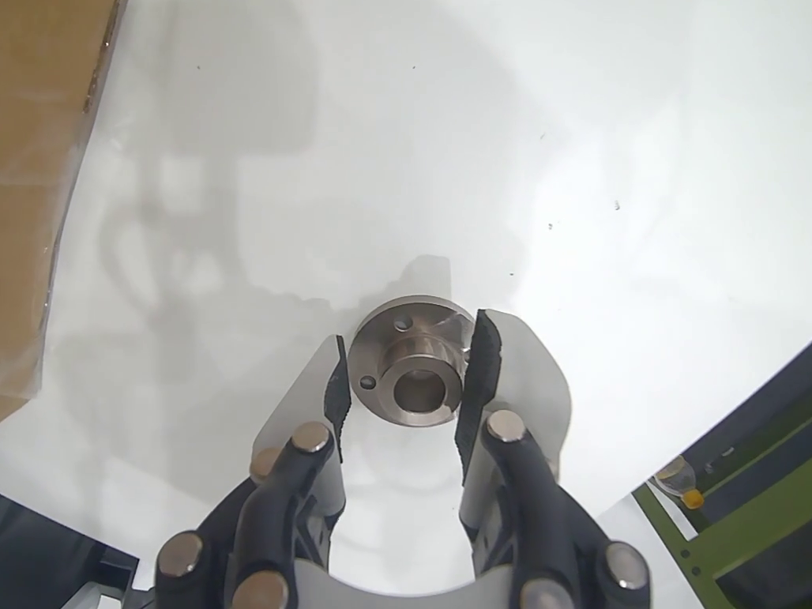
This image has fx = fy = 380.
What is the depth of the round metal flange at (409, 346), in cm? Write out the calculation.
Actual span ~ 4.7 cm
Edges: (397, 423), (417, 296)
Span in the image = sqrt((417 - 397)**2 + (423 - 296)**2) = 129 px
Distance = focal length * actual span / span in the image = 380 * 4.7 / 129 = 13.8 cm
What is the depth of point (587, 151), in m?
0.119
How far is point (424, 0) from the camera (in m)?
0.102
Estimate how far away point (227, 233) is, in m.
0.134
